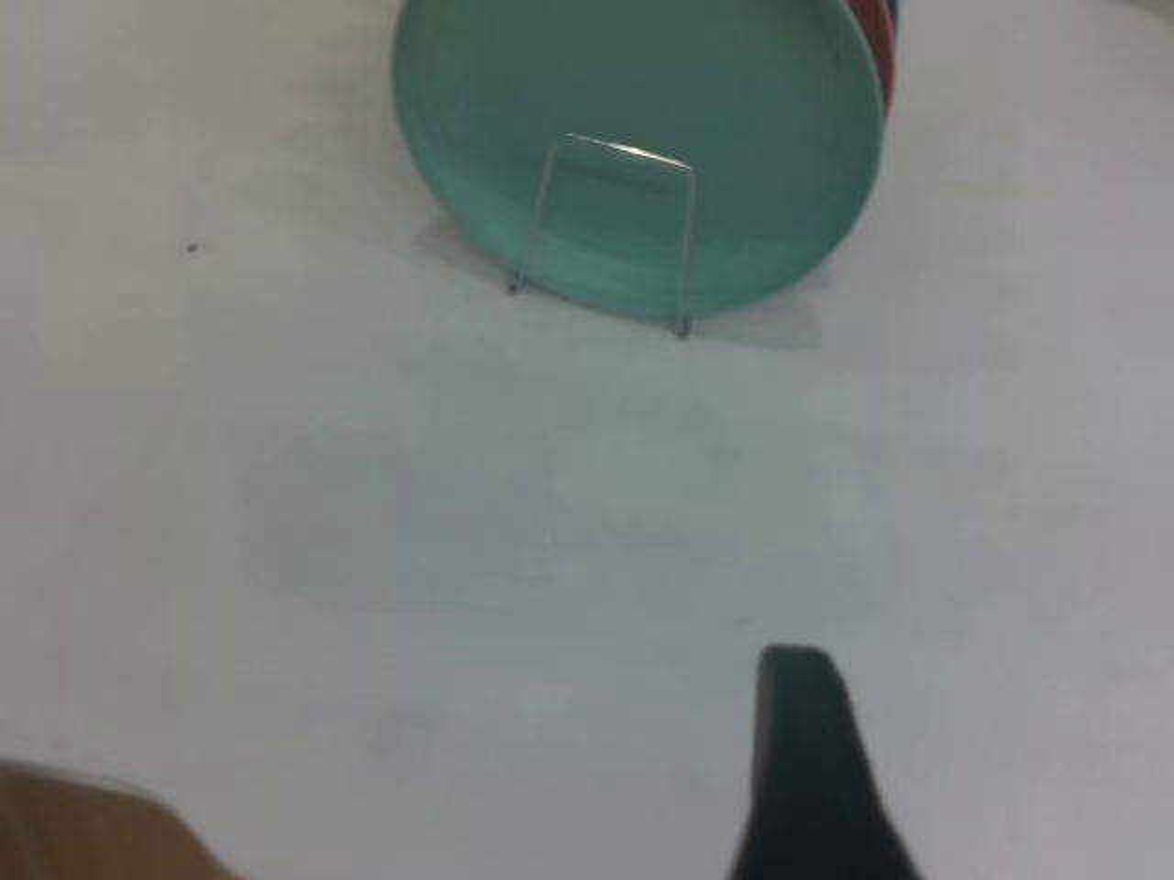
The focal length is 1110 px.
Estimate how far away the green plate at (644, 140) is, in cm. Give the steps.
Physical span ≈ 20.9 cm
Edges: (417, 169), (877, 169)
Span in pixels = 877 - 417 = 460 px
Distance = focal length · physical span / span in pixels = 1110 · 20.9 / 460 = 50.4 cm
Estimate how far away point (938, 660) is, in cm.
46.1
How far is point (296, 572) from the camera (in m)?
0.454
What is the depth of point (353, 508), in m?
0.471
